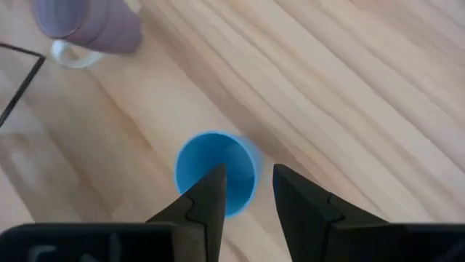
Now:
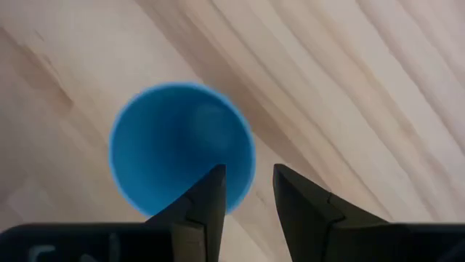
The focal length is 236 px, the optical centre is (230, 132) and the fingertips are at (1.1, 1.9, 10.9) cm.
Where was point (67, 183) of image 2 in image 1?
[147, 201]
